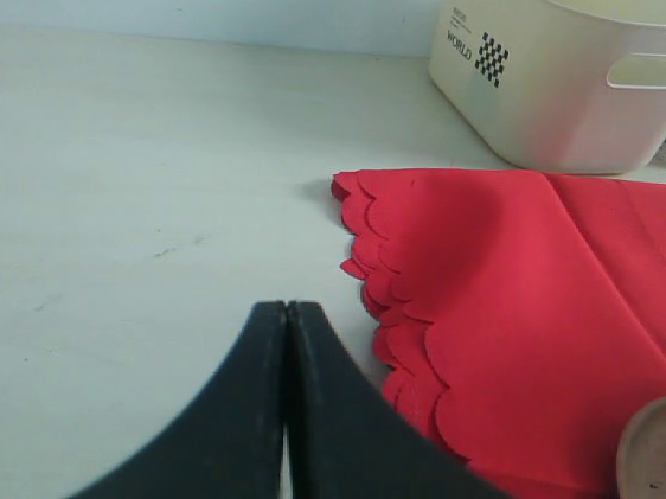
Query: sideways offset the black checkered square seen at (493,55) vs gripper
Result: For the black checkered square seen at (493,55): 176 mm to the right.
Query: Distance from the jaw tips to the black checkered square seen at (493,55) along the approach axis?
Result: Approx. 406 mm.
